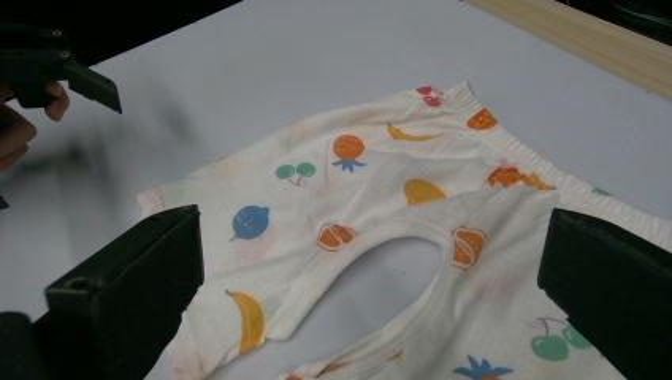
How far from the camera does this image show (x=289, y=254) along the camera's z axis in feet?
0.747

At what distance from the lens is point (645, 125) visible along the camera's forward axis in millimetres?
249

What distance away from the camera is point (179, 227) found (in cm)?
7.7

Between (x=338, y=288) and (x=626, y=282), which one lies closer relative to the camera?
(x=626, y=282)

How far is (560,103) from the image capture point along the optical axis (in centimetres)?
27.3

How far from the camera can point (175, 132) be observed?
0.320 m

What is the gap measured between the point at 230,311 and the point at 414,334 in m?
0.111

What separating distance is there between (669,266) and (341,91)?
0.930ft

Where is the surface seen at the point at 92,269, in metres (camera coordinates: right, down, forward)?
(-0.042, 0.014, 0.059)

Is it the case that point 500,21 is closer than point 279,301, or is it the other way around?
point 279,301

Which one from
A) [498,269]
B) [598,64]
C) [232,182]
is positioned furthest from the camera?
[598,64]

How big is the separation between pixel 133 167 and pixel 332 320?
0.224m

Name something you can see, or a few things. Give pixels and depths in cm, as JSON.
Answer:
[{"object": "shorts", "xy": [381, 206], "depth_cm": 23.5}]

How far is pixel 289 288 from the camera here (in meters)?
0.214

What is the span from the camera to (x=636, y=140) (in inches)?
9.58

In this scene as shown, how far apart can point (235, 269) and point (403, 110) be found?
0.577ft

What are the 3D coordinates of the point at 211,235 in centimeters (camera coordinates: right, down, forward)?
(-8.9, 3.2, 24.9)

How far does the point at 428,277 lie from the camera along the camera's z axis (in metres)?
0.210
